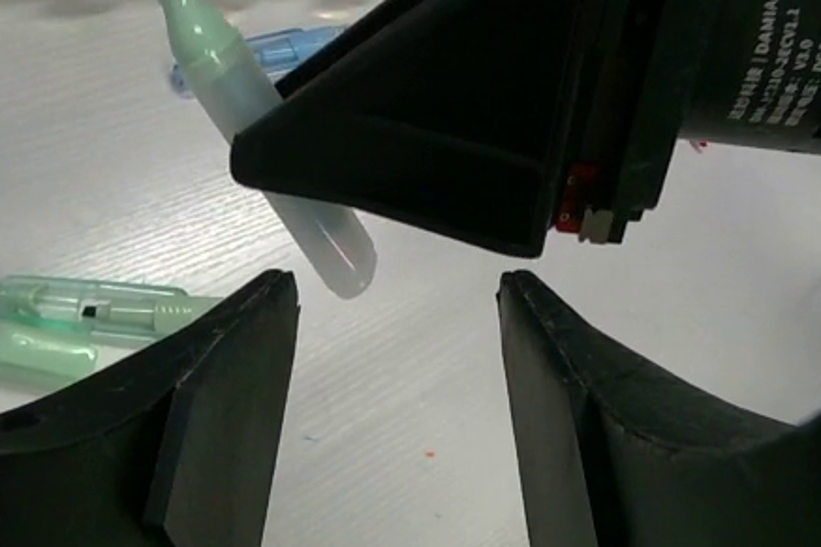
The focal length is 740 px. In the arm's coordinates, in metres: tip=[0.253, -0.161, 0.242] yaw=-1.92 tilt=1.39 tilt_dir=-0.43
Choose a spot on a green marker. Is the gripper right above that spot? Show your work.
Green marker: at (228, 83)
Going straight down, the gripper lands at: (216, 455)
Offset right in the image ≈ -0.036 m
Offset up in the image ≈ 0.054 m
Image right, in the arm's axes = (cos(yaw), sin(yaw)) = (cos(-1.92), sin(-1.92)) = (-0.342, -0.940)
Image up, in the arm's axes = (-sin(yaw), cos(yaw)) = (0.940, -0.342)
Move = offset right × image right + offset up × image up = -0.036 × (-0.342, -0.940) + 0.054 × (0.940, -0.342) = (0.063, 0.015) m
Target = tip + move = (0.253, -0.161) + (0.063, 0.015) = (0.316, -0.146) m
Length of the move = √(0.063² + 0.015²) = 0.065 m
Lined up (within 0.02 m)? 0.065 ≥ 0.02, so no
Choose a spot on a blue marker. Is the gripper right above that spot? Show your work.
Blue marker: at (278, 51)
Going straight down, the gripper lands at: (216, 455)
Offset right in the image ≈ 0.006 m
Offset up in the image ≈ 0.224 m
Image right, in the arm's axes = (cos(yaw), sin(yaw)) = (cos(-1.92), sin(-1.92)) = (-0.342, -0.940)
Image up, in the arm's axes = (-sin(yaw), cos(yaw)) = (0.940, -0.342)
Move = offset right × image right + offset up × image up = 0.006 × (-0.342, -0.940) + 0.224 × (0.940, -0.342) = (0.209, -0.082) m
Target = tip + move = (0.253, -0.161) + (0.209, -0.082) = (0.462, -0.243) m
Length of the move = √(0.209² + (-0.082)²) = 0.225 m
Lined up (within 0.02 m)? 0.225 ≥ 0.02, so no
